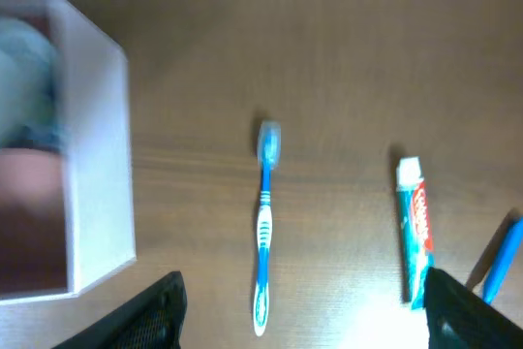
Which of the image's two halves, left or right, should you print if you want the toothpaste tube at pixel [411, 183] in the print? right
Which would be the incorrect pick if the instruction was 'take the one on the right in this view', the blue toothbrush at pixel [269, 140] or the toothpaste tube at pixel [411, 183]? the blue toothbrush
